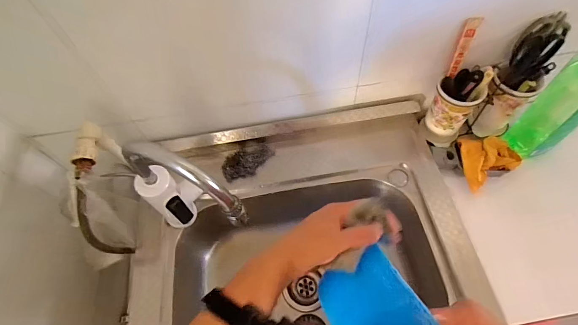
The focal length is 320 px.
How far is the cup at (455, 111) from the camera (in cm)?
62.5
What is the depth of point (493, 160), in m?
0.626
